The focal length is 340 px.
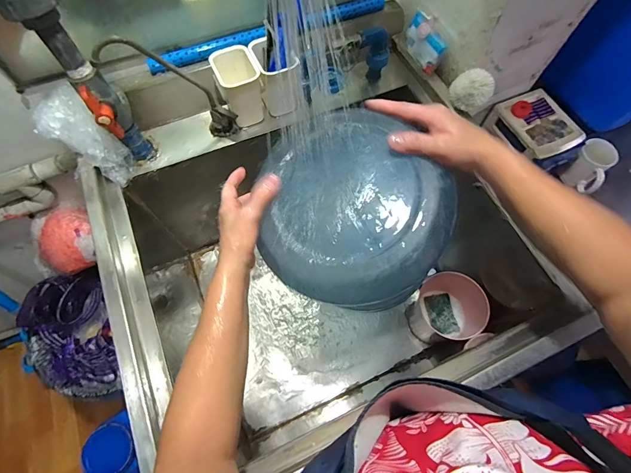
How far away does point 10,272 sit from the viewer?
0.961m

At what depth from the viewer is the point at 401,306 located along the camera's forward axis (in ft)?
2.919

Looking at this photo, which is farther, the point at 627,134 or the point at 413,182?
the point at 627,134

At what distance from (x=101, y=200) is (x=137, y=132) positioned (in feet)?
0.440

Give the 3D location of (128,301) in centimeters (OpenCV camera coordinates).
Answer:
(-28.7, 10.0, 51.5)

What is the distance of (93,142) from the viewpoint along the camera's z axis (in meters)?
0.569

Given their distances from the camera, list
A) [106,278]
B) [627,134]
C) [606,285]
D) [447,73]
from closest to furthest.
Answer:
[606,285], [106,278], [447,73], [627,134]

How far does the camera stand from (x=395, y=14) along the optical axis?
70.6 cm

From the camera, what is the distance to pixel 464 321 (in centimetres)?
79.0

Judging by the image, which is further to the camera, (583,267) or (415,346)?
(415,346)

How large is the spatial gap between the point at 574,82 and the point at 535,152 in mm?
474

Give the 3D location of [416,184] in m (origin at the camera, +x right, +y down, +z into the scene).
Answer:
(0.119, -0.061, 0.393)

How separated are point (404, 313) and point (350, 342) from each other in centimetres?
16.3

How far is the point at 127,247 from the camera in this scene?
0.562 meters

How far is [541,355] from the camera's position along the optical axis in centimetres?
46.9

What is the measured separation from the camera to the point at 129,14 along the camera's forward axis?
56.6cm

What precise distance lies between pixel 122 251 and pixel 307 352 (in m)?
0.495

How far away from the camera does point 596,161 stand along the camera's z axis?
30.84 inches

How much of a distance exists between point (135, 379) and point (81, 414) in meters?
1.033

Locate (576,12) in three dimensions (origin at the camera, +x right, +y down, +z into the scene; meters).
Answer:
(0.484, -0.414, 0.621)

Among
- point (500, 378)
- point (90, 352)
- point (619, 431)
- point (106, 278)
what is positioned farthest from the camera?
point (90, 352)

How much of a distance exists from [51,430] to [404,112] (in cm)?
151.4

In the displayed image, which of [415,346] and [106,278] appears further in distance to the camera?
[415,346]
